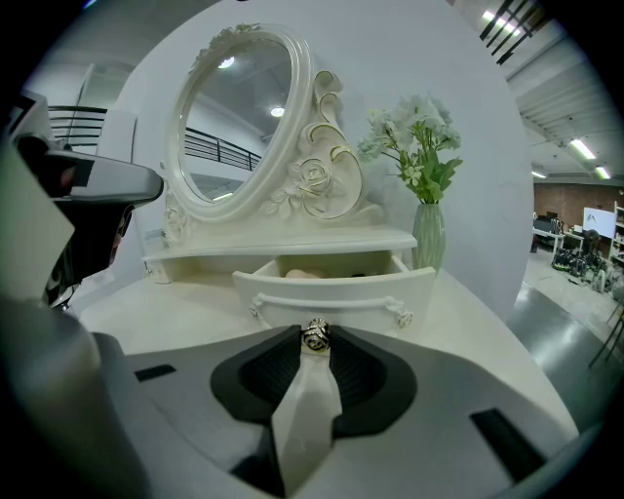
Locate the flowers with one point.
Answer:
(414, 118)

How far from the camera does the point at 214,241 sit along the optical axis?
0.360 metres

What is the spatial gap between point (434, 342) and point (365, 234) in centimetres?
14.5

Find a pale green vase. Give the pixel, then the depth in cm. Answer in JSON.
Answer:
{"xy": [428, 239], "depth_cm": 18.5}

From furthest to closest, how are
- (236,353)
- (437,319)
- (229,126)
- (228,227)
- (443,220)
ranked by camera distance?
(229,126), (228,227), (443,220), (437,319), (236,353)

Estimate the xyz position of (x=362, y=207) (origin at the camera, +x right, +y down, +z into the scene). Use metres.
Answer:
(0.084, -0.078, 0.246)

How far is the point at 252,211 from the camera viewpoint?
30.5 cm

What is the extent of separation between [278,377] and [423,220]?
0.822ft

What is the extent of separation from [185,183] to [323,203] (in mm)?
451

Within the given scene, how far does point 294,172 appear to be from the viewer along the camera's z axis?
26.0 centimetres

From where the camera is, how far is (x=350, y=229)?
255mm

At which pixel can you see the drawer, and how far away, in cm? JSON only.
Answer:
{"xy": [336, 291], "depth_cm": 10.5}

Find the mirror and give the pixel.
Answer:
(239, 118)

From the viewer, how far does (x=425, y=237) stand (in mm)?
188

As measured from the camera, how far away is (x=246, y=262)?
324 mm

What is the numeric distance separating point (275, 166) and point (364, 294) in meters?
0.271

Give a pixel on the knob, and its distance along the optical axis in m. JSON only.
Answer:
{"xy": [314, 334], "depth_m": 0.100}

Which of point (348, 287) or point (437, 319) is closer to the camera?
point (348, 287)

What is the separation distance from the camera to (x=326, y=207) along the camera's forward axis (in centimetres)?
26.7

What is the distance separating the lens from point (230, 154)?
3.413 metres

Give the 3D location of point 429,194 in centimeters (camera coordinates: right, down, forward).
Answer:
(15.8, -7.8, 16.4)

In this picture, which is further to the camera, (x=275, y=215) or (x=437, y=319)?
(x=275, y=215)
